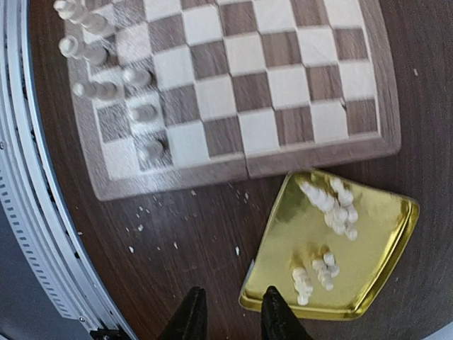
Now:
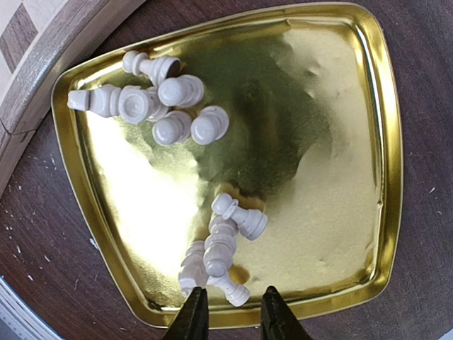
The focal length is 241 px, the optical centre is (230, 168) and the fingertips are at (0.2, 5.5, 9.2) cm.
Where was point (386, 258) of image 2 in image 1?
[365, 303]
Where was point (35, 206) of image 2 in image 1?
[200, 211]
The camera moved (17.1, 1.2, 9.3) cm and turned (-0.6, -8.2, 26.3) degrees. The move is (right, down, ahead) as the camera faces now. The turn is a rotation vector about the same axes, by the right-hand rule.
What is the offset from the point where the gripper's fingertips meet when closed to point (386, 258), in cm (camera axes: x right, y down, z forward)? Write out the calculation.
Match in image 1: (365, 303)
Lens distortion: too large to triangulate
Estimated depth ≈ 12.4 cm
Right of the camera ≈ 10.0 cm
Down from the camera ≈ 5.8 cm
From the fingertips = (right, down, depth) - fingertips = (10.0, 5.8, 12.4) - (0.2, 5.5, 9.2) = (9.8, 0.3, 3.2) cm
Between the fingers? no
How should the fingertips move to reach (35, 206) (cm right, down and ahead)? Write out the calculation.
Match in image 1: (200, 211)
Lens distortion: too large to triangulate
Estimated depth ≈ 13.7 cm
Right of the camera ≈ -14.6 cm
Down from the camera ≈ 2.9 cm
From the fingertips = (right, down, depth) - fingertips = (-14.6, 2.9, 13.7) - (0.2, 5.5, 9.2) = (-14.8, -2.6, 4.5) cm
Between the fingers? no
